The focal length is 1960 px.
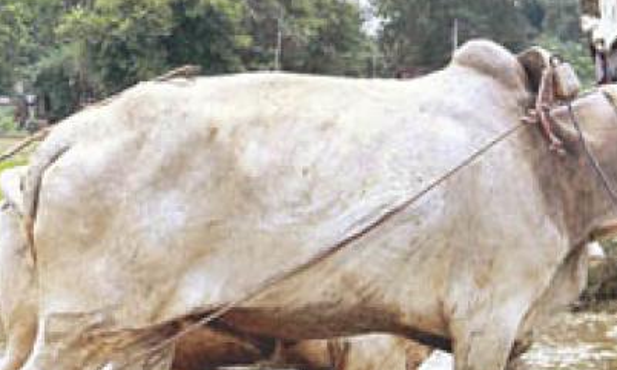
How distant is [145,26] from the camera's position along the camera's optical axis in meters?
43.2

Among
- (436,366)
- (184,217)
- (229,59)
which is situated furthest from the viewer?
(229,59)

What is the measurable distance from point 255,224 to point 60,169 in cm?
72

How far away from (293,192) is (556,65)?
127cm

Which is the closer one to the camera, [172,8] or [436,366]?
[436,366]

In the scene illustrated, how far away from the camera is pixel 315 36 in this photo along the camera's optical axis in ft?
159

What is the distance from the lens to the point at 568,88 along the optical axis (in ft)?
24.7

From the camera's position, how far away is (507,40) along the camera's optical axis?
180 feet

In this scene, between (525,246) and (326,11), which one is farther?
(326,11)

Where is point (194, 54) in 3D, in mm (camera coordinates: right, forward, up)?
(-2512, 43093, 2866)

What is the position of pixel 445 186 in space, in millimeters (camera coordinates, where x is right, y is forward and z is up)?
(495, 7106, -6)

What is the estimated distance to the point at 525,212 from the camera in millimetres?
7238

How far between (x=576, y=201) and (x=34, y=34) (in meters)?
50.2

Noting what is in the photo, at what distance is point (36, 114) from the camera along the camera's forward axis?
51.6 meters

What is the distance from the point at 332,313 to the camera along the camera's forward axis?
7.07 meters

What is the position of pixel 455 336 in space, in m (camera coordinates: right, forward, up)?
(0.53, 7.15, -0.55)

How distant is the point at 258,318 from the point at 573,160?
1.38m

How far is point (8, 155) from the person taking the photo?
747 cm

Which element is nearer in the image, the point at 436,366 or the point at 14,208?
the point at 14,208

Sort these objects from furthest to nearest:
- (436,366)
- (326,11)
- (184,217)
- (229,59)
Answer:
(326,11) > (229,59) > (436,366) > (184,217)

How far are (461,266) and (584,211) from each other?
660 millimetres

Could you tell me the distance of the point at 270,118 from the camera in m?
7.05

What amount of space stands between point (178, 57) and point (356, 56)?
8767 millimetres
